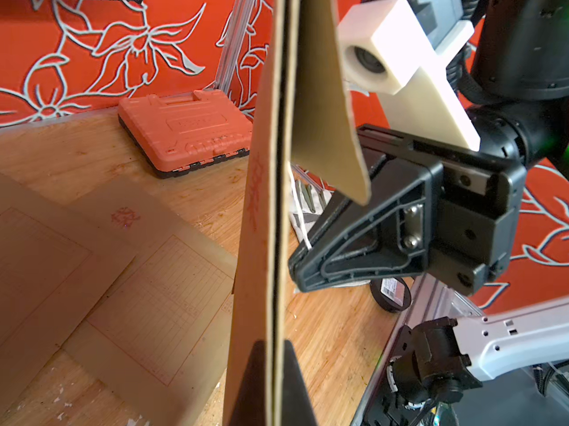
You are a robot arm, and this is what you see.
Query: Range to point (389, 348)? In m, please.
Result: 0.567 metres
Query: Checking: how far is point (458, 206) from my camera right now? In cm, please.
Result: 15.4 centimetres
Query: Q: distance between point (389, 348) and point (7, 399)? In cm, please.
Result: 54.0 centimetres
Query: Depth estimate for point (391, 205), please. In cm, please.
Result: 15.4 centimetres
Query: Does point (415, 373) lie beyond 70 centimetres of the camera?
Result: no
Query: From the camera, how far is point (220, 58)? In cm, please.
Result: 82.8 centimetres
